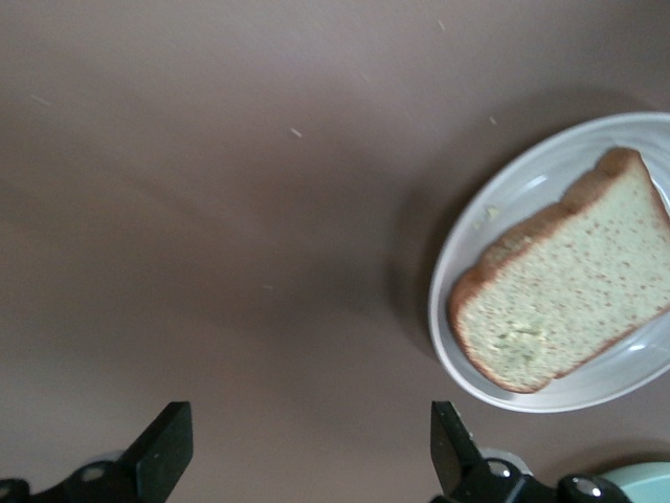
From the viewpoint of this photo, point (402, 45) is 19.8 cm away.
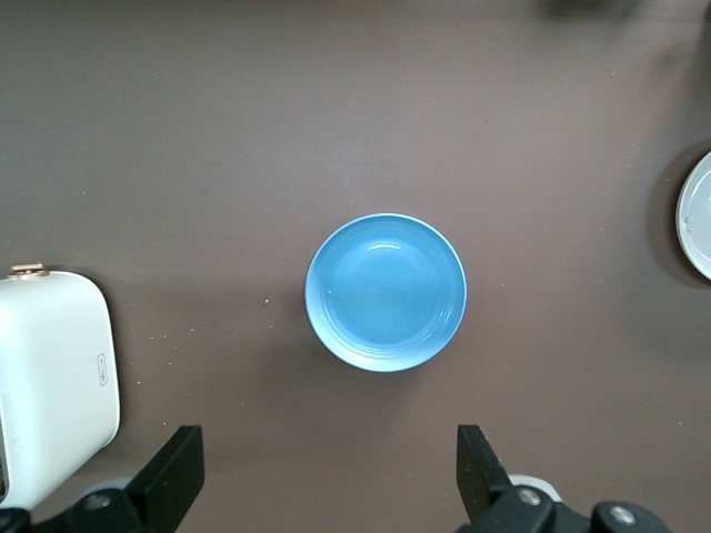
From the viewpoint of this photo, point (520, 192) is 54.6 cm away.
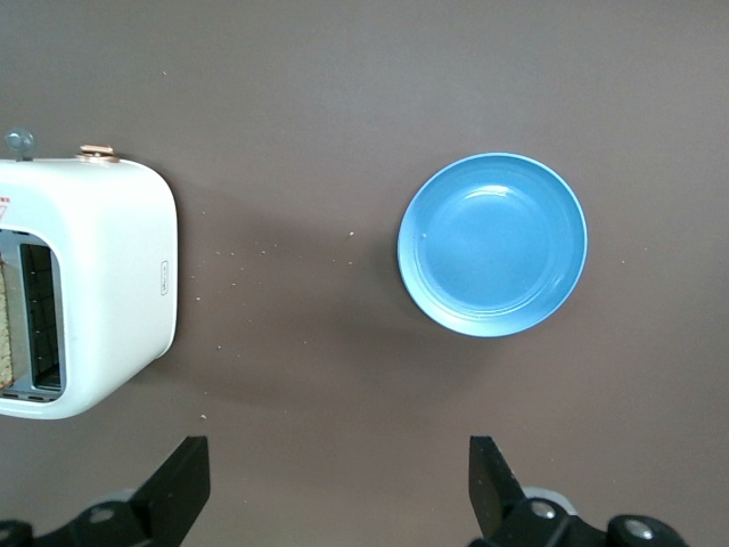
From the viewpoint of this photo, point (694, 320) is 50.3 cm away.
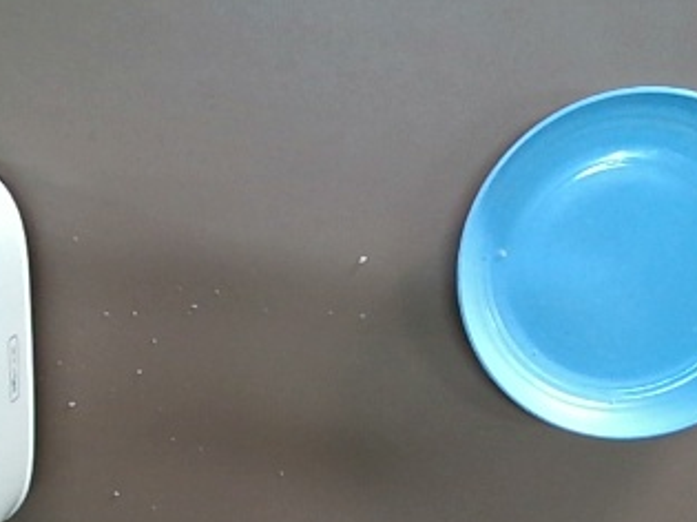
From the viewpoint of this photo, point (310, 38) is 48.7 cm away.
